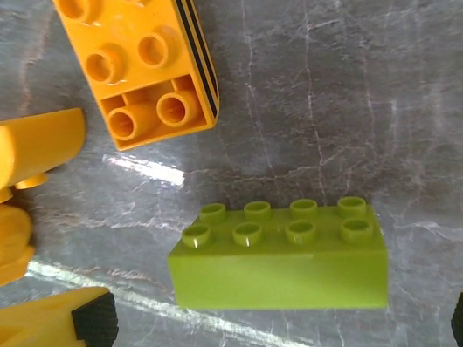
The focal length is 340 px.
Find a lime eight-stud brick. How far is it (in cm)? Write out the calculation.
Location: (306, 255)
Edge pixels: (169, 255), (387, 252)
Size in the image = sqrt((387 - 169)**2 + (255 - 252)**2) = 218 px
True size ~ 6.3 cm
Distance = focal length * true size / size in the image = 340 * 6.3 / 218 = 9.8 cm
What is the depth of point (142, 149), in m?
0.123
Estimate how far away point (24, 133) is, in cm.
9.7
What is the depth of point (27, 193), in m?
0.135
